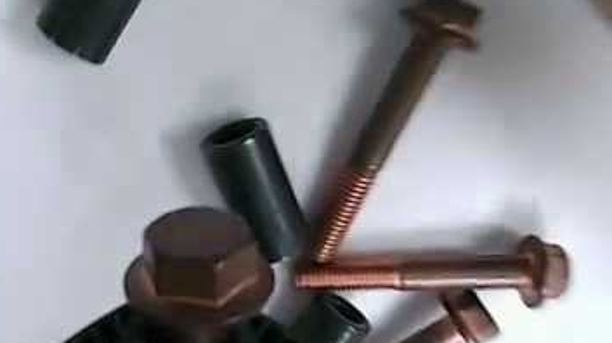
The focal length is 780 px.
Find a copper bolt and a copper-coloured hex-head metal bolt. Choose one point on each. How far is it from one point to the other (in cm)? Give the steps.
Copper bolt: pixel (536, 265), depth ≈ 21.4 cm
Copper-coloured hex-head metal bolt: pixel (201, 278), depth ≈ 11.8 cm
Gap in the image plane ≈ 8.8 cm
Depth gap = 21.4 - 11.8 = 9.6 cm
Distance = √(gap in the image plane² + depth gap²) = √(8.8² + 9.6²) = 13.0 cm
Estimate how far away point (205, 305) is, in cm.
12.1
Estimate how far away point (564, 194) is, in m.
0.224
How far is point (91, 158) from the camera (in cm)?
20.6
